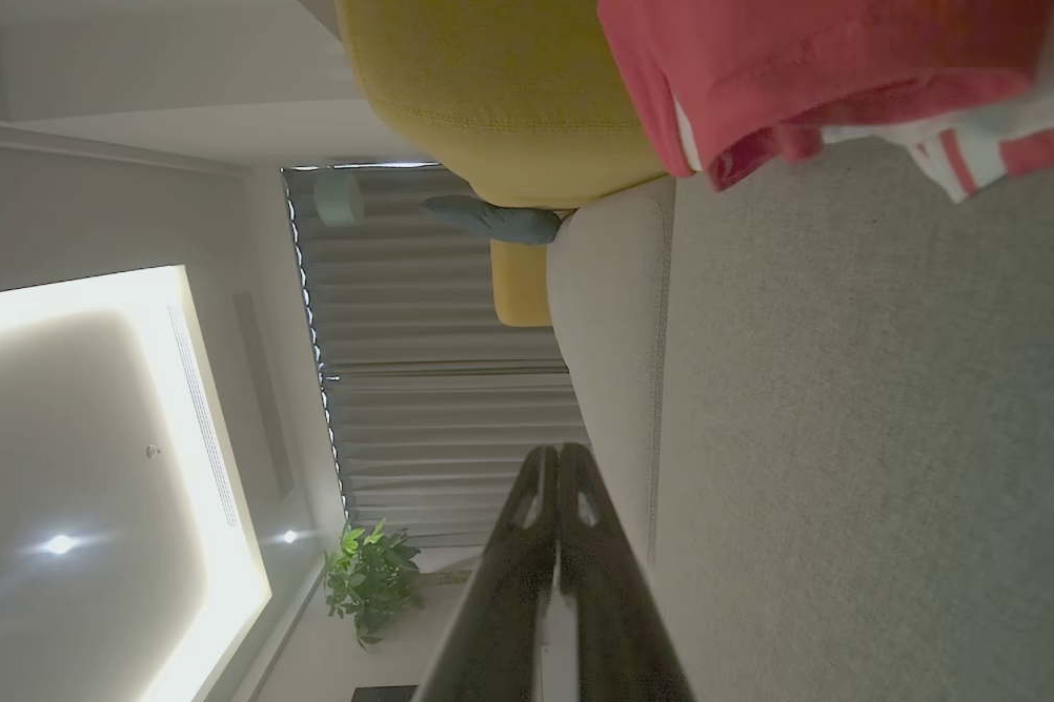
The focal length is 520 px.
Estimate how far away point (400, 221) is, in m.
3.59
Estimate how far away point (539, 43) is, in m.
0.47
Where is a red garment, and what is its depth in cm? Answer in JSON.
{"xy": [775, 69], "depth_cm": 10.7}
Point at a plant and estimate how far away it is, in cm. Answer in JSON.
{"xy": [372, 569], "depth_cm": 361.8}
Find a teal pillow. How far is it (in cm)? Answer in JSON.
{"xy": [462, 208], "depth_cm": 182.3}
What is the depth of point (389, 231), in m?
3.62
